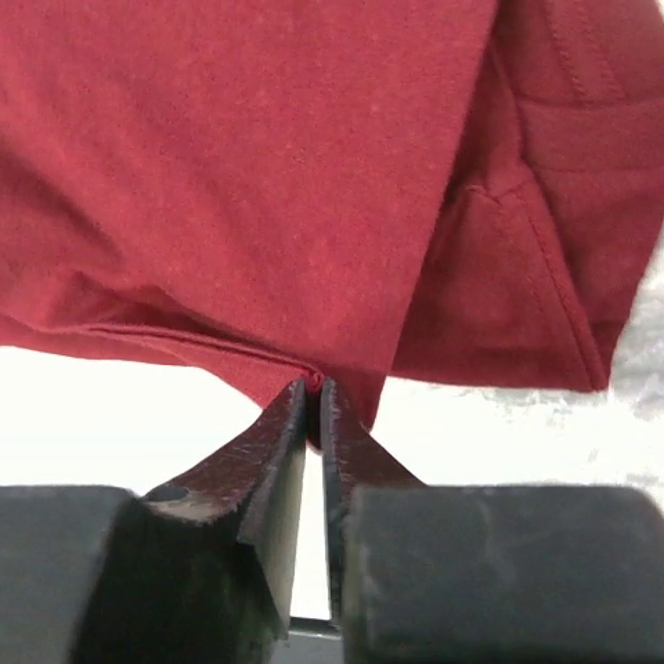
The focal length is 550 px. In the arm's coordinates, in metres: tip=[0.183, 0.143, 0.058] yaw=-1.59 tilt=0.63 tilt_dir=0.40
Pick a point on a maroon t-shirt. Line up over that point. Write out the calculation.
Maroon t-shirt: at (227, 168)
Going straight down, the gripper lands at: (343, 360)
Gap right in the image: about -0.041 m
Gap up in the image: about 0.059 m
Image right, in the arm's axes = (cos(yaw), sin(yaw)) = (cos(-1.59), sin(-1.59)) = (-0.019, -1.000)
Image up, in the arm's axes = (-sin(yaw), cos(yaw)) = (1.000, -0.019)
Move = gap right * image right + gap up * image up = -0.041 * (-0.019, -1.000) + 0.059 * (1.000, -0.019) = (0.060, 0.040) m
Goal = tip + move = (0.183, 0.143) + (0.060, 0.040) = (0.243, 0.183) m
Length of the move = sqrt(0.060^2 + 0.040^2) = 0.072 m
Already lined up (within 0.02 m)? 0.072 >= 0.02, so no
